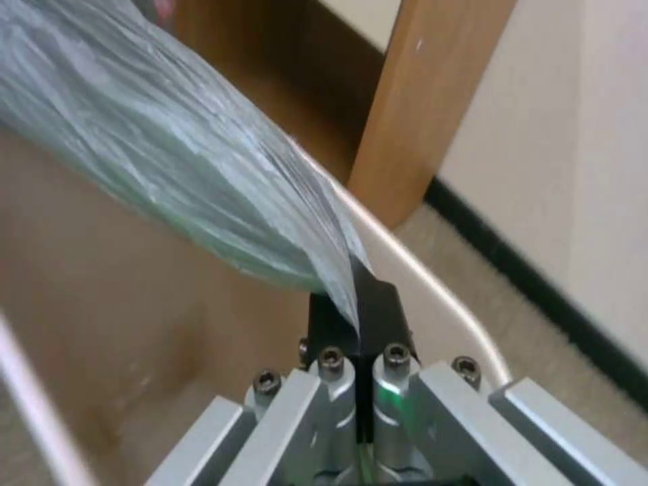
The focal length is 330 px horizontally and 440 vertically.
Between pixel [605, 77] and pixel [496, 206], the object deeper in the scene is pixel [496, 206].
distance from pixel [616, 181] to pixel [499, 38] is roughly 23.2 cm
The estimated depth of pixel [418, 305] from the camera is 16.6 cm.
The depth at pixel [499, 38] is 51.1 cm.
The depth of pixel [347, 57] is 68.9 cm.
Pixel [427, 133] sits 48.2 cm from the camera.
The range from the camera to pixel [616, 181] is 46.9 cm.
